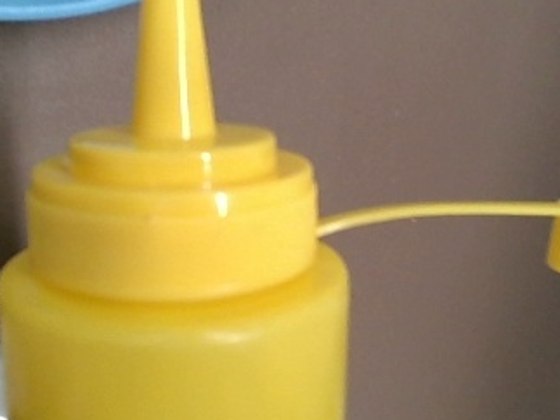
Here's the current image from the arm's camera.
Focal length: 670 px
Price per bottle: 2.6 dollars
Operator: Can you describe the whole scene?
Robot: A yellow plastic squeeze bottle with a tapered nozzle fills the left side of the view, and a thin yellow strap stretches from its collar to the right edge. Behind it is a plain brownish-grey surface. Part of a light blue object with a curved edge shows in the top left corner.
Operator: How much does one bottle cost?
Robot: One bottle costs 2.6 dollars.
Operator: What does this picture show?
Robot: It shows a close-up of the top of a yellow squeeze bottle with a pointed nozzle, in front of a plain brownish-grey background.
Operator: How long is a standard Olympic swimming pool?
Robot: A standard Olympic swimming pool is 50 metres long.
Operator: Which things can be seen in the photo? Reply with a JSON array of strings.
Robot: ["yellow squeeze bottle", "yellow nozzle", "thin yellow strap", "light blue curved object", "brownish-grey background"]
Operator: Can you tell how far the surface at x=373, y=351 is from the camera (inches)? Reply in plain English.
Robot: Somewhere near 11.7 inches.
